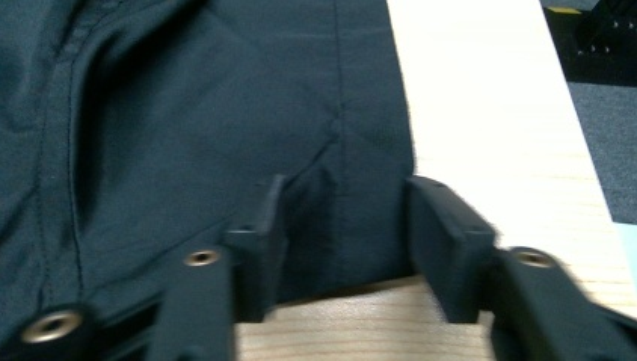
Query: Find which of point (504, 58) and point (507, 183) lies farther from the camera.
Result: point (504, 58)
Query: Guess how far the sleeve at (353, 150) is from the lens.
Result: 103 millimeters
Query: Does point (33, 171) sit beyond the 70 millimeters mark from the camera?
Result: yes
Query: Estimate the distance from the camera to point (142, 224).
Result: 95 millimeters
Query: At what distance from the camera does point (41, 159) appear?
Result: 97 millimeters
Query: quick q: point (141, 130) under 50 millimeters from the cam?
Result: no
Query: Find out if point (24, 123) is farther than 44 millimeters from the camera
Result: yes
Query: Measure the straight-line distance from the sleeve at (353, 150) to point (33, 171).
Result: 96 millimeters
